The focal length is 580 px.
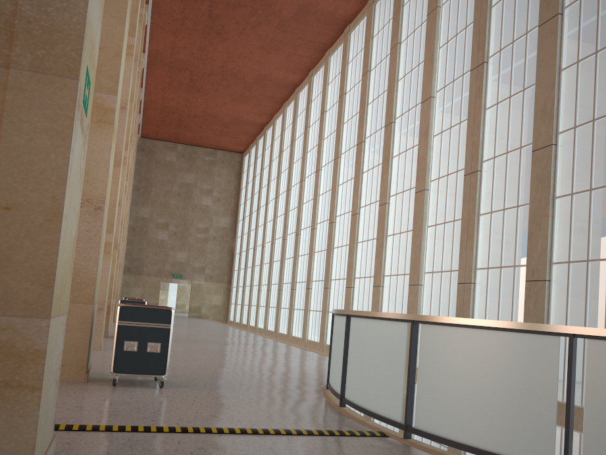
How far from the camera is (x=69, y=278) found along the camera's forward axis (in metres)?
6.03

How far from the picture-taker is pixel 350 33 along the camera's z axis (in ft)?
106

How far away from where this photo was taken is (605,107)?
1368 centimetres

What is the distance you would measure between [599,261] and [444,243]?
696 cm

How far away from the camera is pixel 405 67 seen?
24.7 m

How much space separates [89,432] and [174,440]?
1.05 m

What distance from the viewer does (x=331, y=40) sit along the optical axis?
113ft

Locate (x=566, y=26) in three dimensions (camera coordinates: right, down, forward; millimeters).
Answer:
(6833, -5214, 15405)

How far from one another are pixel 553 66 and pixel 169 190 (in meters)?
47.6

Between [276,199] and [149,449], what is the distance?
125ft

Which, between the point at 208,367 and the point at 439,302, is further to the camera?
the point at 439,302

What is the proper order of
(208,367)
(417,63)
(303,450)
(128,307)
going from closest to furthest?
1. (303,450)
2. (128,307)
3. (208,367)
4. (417,63)

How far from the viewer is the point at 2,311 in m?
4.75

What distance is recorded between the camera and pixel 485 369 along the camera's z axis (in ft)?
23.1

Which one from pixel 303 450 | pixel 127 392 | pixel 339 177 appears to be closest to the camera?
pixel 303 450

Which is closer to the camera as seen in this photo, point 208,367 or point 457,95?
point 208,367

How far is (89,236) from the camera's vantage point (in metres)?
11.2

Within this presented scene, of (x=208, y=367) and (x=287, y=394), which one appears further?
(x=208, y=367)

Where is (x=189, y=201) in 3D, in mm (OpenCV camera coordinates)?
(-11500, -2635, 59115)

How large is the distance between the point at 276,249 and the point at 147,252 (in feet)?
65.3

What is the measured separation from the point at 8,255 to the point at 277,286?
121 ft

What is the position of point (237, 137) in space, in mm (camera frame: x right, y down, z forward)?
(-6138, -8464, 55461)

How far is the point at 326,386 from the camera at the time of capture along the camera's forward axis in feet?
41.2
